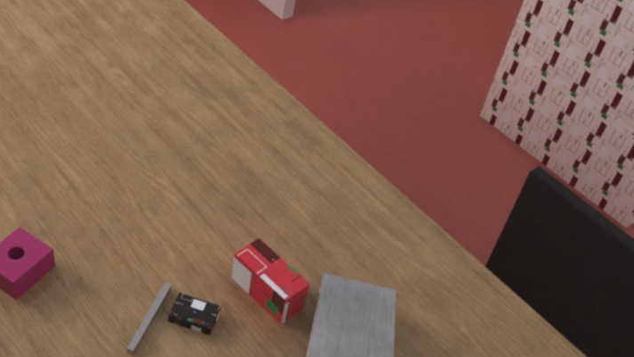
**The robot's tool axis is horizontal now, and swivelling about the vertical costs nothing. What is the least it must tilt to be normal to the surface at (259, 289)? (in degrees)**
0°.

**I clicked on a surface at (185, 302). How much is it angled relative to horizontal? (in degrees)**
0°.

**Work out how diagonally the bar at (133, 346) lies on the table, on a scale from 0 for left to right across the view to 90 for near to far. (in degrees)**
72°.

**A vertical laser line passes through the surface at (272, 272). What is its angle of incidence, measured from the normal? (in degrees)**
0°.

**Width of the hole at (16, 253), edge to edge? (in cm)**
2.2 centimetres.

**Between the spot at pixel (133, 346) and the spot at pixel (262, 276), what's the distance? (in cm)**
19.1 centimetres.

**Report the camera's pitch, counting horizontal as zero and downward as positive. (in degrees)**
45°.

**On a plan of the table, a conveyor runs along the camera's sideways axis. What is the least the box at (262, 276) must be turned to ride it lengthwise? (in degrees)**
45°.

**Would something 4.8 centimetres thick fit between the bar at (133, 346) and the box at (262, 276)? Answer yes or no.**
Yes.

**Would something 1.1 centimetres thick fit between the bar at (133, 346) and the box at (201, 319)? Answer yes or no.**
Yes.

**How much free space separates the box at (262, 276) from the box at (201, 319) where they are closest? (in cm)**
5.1 centimetres.

